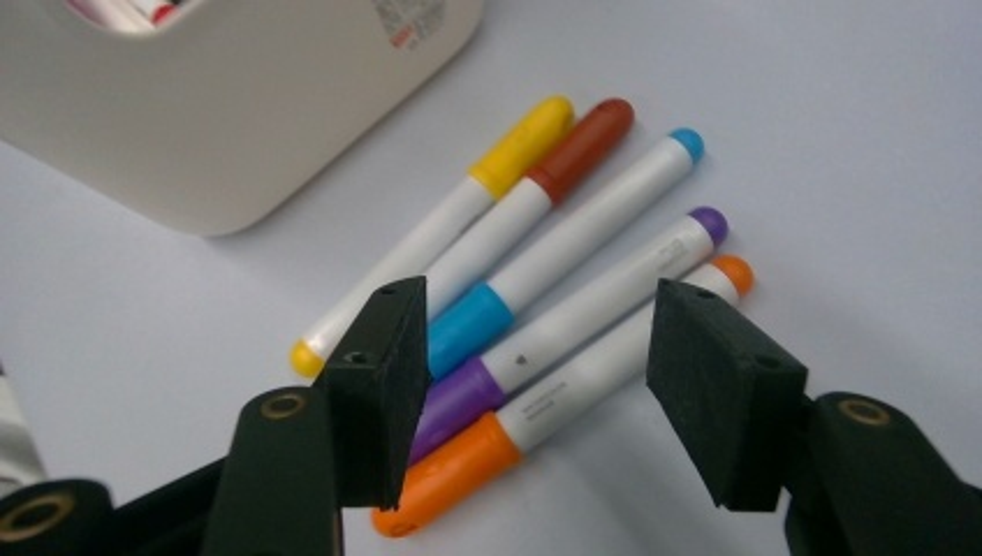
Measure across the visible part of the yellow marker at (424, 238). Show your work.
Actual span ≈ 13.4 cm
Endpoints: (293, 362), (568, 103)
Span in pixels = √((568 - 293)² + (362 - 103)²) = 378 px
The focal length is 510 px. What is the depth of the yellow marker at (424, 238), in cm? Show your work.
Depth = focal length · actual span / span in pixels = 510 · 13.4 / 378 = 18.1 cm
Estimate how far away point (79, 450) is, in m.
0.19
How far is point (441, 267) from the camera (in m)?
0.17
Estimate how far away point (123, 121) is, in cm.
13.9
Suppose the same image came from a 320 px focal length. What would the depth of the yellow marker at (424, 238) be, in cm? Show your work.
Depth = focal length · actual span / span in pixels = 320 · 13.4 / 378 = 11.3 cm
